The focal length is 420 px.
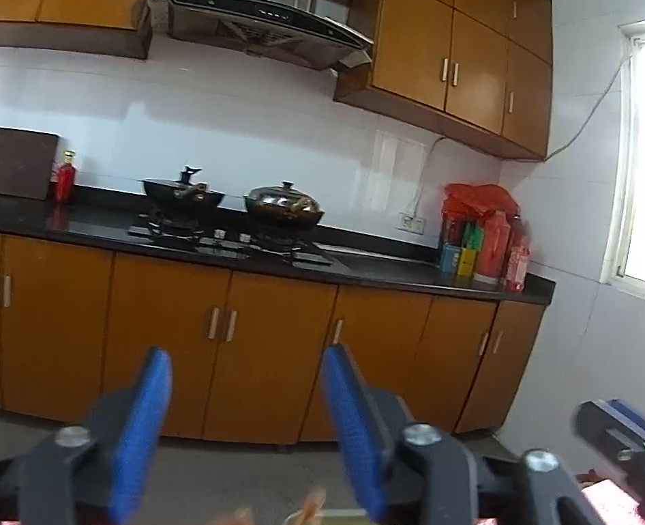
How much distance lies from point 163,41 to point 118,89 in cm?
29.9

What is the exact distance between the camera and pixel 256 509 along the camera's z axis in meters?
1.211

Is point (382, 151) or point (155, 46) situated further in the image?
point (382, 151)

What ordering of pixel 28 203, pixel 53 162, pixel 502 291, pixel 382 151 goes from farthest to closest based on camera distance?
1. pixel 382 151
2. pixel 502 291
3. pixel 53 162
4. pixel 28 203

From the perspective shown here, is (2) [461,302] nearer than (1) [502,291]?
Yes

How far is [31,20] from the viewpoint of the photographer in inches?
41.88

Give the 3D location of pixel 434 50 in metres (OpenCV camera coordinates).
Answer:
(0.530, -0.919, 1.644)

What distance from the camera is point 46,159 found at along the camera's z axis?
1463 mm

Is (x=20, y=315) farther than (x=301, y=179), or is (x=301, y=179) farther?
(x=301, y=179)

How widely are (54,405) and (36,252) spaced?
0.562 m

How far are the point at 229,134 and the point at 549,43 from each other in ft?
6.098

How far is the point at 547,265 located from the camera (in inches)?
76.59

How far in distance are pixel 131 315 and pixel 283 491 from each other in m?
0.816

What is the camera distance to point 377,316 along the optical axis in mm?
1553

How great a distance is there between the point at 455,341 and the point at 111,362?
135.8 cm

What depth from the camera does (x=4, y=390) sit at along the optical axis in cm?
112.2

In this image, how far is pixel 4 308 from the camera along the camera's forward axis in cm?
107.3

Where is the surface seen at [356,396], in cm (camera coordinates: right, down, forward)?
(0.9, 3.2, 9.8)

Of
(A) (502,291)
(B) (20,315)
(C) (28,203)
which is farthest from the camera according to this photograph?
(A) (502,291)

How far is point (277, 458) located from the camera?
1.524 meters

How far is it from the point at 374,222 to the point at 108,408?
2.063 metres

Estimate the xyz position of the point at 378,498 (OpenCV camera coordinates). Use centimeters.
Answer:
(1.3, 4.5, 7.1)

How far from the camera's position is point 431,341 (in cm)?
167.1
